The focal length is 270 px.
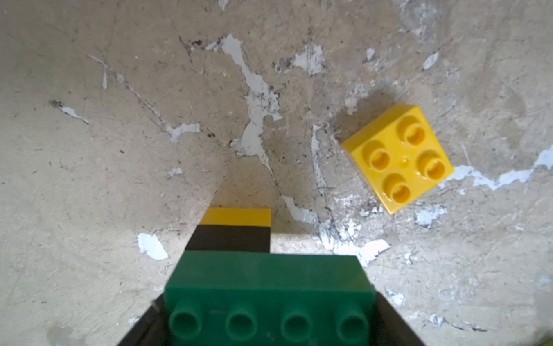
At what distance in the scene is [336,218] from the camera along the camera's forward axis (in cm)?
14.1

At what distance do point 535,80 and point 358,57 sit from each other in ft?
0.270

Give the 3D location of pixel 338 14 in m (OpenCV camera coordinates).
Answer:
(0.027, -0.066, 0.117)

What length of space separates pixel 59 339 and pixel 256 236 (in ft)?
0.447

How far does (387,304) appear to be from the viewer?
0.088 metres

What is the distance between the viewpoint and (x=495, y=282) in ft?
0.496

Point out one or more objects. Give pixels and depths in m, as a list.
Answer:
- long dark green brick [269, 336]: 0.084 m
- loose yellow brick [400, 151]: 0.113 m

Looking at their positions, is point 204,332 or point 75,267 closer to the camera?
point 204,332

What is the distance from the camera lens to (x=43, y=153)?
0.132m

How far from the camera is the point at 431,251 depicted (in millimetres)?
146

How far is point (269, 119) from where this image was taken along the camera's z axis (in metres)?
0.129

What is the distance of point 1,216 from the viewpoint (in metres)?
0.140

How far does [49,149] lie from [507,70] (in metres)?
0.218

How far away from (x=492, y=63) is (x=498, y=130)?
30 mm

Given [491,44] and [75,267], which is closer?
[491,44]

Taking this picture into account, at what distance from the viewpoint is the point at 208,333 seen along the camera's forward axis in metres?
0.084

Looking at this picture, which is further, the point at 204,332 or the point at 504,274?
the point at 504,274

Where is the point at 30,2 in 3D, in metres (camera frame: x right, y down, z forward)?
(-0.108, -0.070, 0.115)
